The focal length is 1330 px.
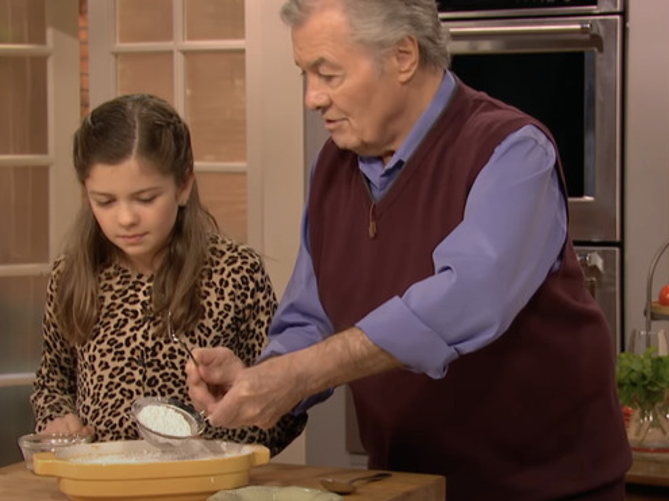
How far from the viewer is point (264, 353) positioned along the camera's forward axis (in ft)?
6.56

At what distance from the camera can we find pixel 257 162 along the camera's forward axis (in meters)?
4.14

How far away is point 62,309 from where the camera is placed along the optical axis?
220 centimetres

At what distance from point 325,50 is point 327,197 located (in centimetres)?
30

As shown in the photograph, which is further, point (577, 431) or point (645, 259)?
point (645, 259)

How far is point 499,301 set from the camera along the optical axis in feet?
5.42

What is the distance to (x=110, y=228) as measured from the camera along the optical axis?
2.09 metres

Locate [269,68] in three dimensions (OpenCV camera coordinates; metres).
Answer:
(-0.20, -0.56, 4.09)

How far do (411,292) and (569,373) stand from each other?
36 centimetres

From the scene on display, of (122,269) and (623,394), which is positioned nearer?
(122,269)

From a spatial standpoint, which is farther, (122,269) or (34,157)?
(34,157)

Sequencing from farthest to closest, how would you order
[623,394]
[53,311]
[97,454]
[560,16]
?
[560,16]
[623,394]
[53,311]
[97,454]

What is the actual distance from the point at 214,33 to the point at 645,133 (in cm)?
138

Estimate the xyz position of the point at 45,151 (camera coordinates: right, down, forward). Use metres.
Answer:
(-0.96, -0.33, 4.39)

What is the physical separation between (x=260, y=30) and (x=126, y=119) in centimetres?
200

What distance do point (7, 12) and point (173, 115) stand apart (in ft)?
7.55

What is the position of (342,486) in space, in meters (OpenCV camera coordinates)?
(0.01, 0.30, 1.66)

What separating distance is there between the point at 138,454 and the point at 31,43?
286 centimetres

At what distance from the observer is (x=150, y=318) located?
2.18m

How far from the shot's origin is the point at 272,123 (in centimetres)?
410

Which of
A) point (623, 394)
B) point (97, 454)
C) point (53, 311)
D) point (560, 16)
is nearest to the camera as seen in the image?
point (97, 454)

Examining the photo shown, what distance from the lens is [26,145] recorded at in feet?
14.3

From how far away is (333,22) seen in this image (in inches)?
70.4
